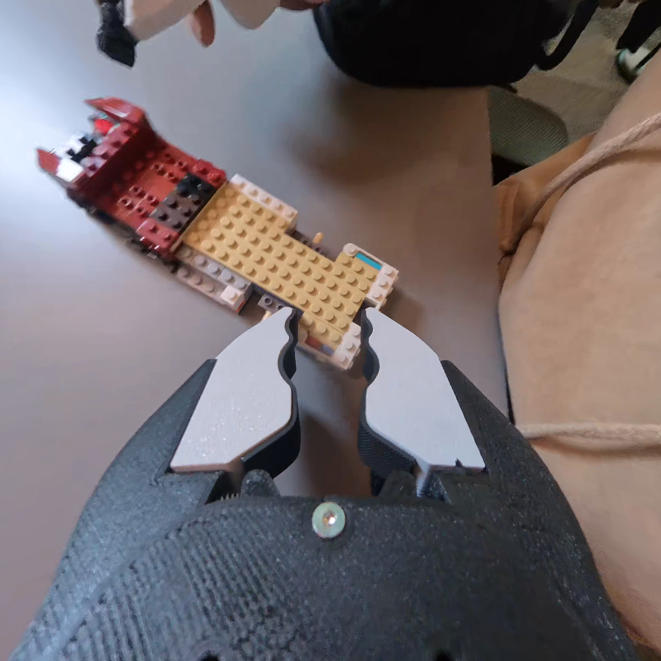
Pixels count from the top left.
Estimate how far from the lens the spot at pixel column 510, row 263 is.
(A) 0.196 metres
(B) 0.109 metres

A

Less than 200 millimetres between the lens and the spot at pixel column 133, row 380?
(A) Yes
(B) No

A

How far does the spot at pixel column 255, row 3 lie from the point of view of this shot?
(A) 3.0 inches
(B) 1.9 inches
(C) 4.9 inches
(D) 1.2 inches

C

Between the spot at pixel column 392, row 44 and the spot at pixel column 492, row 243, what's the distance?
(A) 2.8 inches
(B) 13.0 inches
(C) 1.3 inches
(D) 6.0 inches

D

